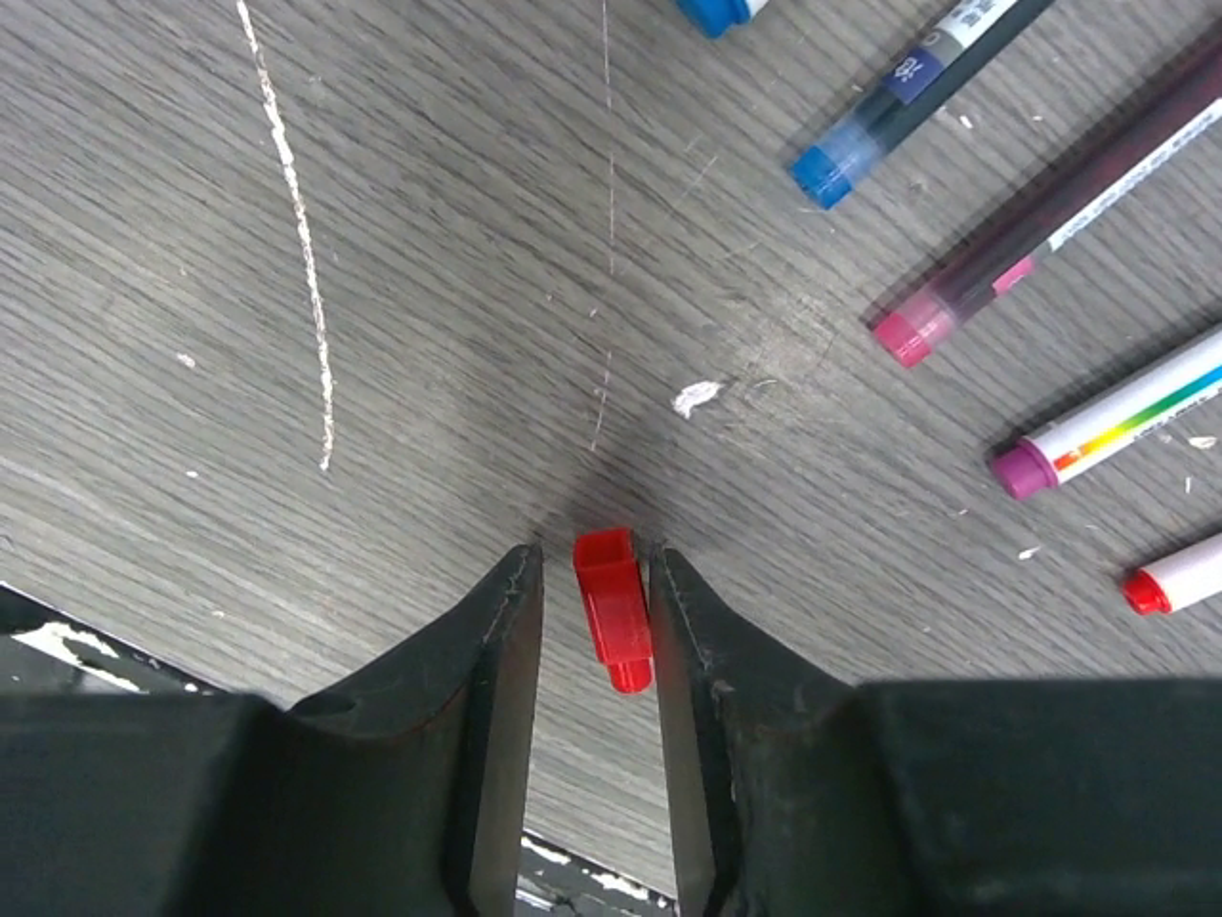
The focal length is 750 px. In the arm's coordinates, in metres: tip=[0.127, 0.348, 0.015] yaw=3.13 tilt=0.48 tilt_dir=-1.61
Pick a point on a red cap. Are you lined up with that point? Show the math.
Red cap: at (604, 562)
Spot straight below the gripper: (589, 557)
Gap right in the image ≈ 0.003 m
Gap up in the image ≈ 0.004 m
Image right, in the arm's axes = (cos(yaw), sin(yaw)) = (cos(3.13), sin(3.13)) = (-1.000, 0.012)
Image up, in the arm's axes = (-sin(yaw), cos(yaw)) = (-0.012, -1.000)
Move = gap right × image right + gap up × image up = 0.003 × (-1.000, 0.012) + 0.004 × (-0.012, -1.000) = (-0.003, -0.004) m
Goal = tip + move = (0.127, 0.348) + (-0.003, -0.004) = (0.124, 0.344) m
Distance to move = √((-0.003)² + (-0.004)²) = 0.005 m
Lined up (within 0.02 m)? 0.005 < 0.02, so yes
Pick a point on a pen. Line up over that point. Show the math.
Pen: at (974, 33)
Spot straight below the gripper: (589, 557)
Gap right in the image ≈ 0.057 m
Gap up in the image ≈ 0.091 m
Image right, in the arm's axes = (cos(yaw), sin(yaw)) = (cos(3.13), sin(3.13)) = (-1.000, 0.012)
Image up, in the arm's axes = (-sin(yaw), cos(yaw)) = (-0.012, -1.000)
Move = gap right × image right + gap up × image up = 0.057 × (-1.000, 0.012) + 0.091 × (-0.012, -1.000) = (-0.058, -0.090) m
Goal = tip + move = (0.127, 0.348) + (-0.058, -0.090) = (0.069, 0.258) m
Distance to move = √((-0.058)² + (-0.090)²) = 0.107 m
Already lined up (within 0.02 m)? 0.107 ≥ 0.02, so no
